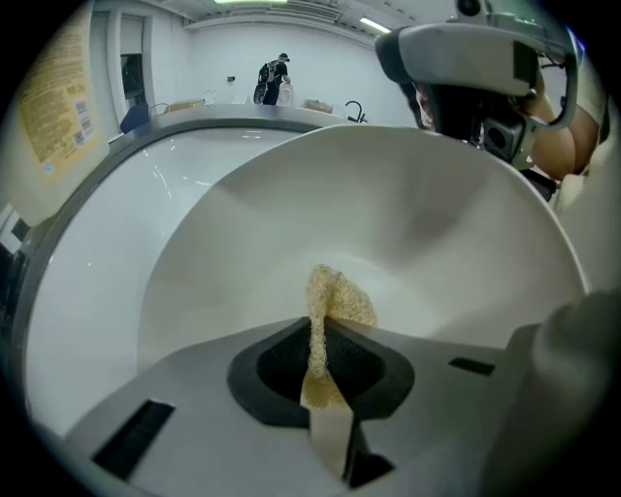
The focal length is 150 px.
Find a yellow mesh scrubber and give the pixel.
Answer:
(334, 297)

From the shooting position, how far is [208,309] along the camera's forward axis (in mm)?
126

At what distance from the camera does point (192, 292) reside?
0.122 metres

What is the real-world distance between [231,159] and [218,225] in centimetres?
8.4

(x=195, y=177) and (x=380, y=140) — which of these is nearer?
(x=380, y=140)

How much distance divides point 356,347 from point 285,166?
0.141m

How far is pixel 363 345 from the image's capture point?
63mm

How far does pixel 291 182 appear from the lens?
126 mm

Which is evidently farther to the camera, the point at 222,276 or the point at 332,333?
the point at 222,276

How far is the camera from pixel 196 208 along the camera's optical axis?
0.122m

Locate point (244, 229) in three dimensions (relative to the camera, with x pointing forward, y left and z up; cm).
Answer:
(14.4, 7.2, 1.8)

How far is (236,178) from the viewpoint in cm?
12.2

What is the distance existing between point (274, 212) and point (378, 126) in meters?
0.116

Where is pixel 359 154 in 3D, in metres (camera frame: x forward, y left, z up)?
(0.098, -0.035, 0.070)

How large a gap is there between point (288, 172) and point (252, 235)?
0.242 feet

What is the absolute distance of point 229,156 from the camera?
147 millimetres

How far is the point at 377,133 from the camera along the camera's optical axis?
0.257 feet

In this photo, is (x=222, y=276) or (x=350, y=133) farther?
(x=222, y=276)
